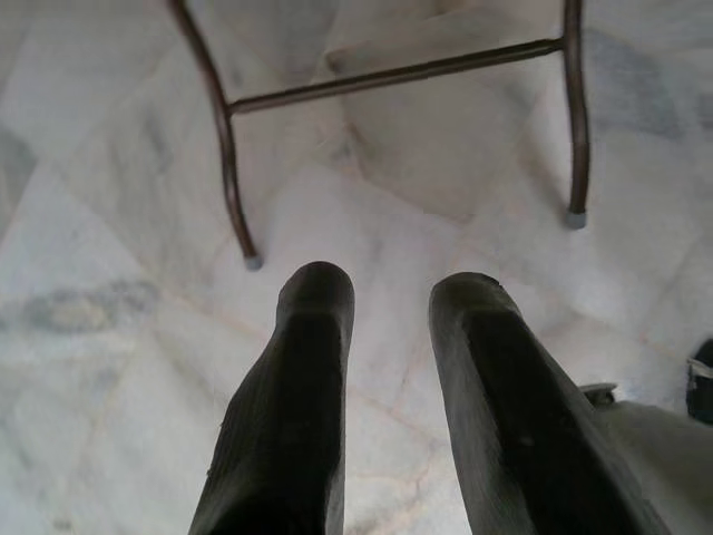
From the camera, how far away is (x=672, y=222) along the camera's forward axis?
1.970ft

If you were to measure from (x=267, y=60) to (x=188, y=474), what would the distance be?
0.671m

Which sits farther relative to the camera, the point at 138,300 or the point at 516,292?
the point at 138,300

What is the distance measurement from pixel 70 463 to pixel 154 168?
0.510 metres

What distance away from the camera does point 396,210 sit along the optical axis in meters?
0.671

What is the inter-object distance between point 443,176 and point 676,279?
0.336m

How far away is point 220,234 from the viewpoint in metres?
0.721

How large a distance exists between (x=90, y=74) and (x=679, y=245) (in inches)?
38.93

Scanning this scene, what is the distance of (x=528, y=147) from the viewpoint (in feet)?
2.095

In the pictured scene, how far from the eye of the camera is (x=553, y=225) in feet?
2.061

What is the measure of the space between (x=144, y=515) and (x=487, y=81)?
852 millimetres

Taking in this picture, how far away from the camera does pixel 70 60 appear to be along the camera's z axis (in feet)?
2.720

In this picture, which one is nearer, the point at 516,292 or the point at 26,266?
the point at 516,292

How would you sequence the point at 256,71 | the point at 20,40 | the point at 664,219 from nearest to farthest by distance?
the point at 664,219, the point at 256,71, the point at 20,40

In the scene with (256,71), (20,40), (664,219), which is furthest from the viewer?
(20,40)

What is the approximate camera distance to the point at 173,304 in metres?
0.731

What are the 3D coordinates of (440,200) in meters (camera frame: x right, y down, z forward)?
(0.116, -0.097, 0.660)

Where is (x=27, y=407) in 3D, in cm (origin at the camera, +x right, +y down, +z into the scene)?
(-57.1, 24.0, 77.6)

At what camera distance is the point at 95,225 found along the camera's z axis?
77.5 cm

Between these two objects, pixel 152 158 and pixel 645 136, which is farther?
pixel 152 158

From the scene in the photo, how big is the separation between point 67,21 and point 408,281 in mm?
791

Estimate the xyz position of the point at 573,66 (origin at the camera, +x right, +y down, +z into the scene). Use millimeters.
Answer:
(242, -229, 515)

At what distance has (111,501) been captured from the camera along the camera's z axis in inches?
29.00
